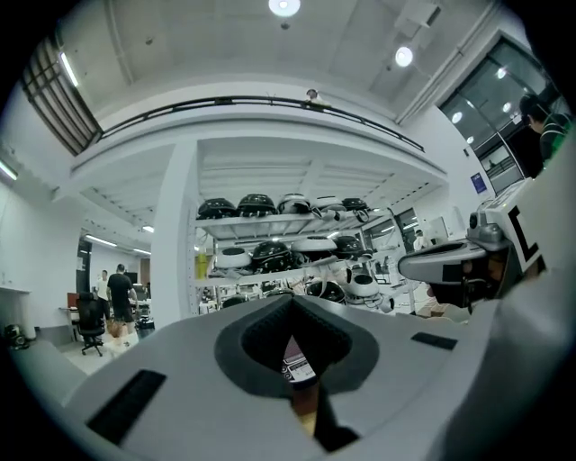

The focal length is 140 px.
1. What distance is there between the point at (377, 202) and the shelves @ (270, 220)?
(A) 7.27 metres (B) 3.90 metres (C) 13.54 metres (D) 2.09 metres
(B)
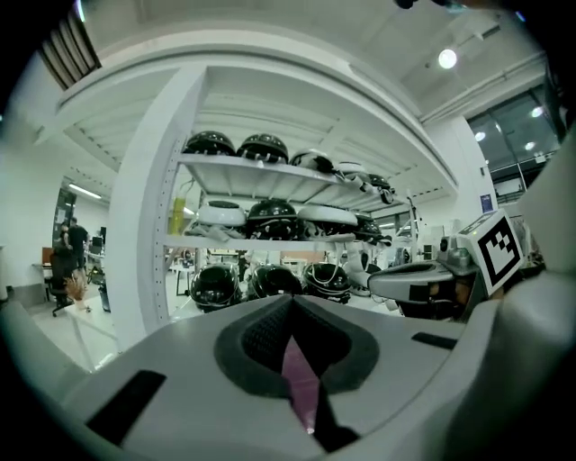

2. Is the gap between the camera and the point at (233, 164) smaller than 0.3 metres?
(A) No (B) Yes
(A)
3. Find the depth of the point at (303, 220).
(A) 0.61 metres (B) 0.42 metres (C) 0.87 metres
(C)
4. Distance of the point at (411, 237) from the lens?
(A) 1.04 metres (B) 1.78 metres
(A)
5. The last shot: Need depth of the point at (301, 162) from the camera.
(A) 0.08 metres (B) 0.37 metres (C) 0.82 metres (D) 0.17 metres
(C)
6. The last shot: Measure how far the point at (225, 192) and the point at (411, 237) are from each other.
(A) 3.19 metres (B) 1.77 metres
(B)
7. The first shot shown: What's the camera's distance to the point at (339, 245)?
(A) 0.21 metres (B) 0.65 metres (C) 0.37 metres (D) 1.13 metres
(D)
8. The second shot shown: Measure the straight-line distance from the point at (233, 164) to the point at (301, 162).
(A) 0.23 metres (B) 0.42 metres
(B)
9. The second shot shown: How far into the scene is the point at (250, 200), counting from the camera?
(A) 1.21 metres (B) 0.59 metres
(A)
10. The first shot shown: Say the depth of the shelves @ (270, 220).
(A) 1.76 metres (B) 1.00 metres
(B)
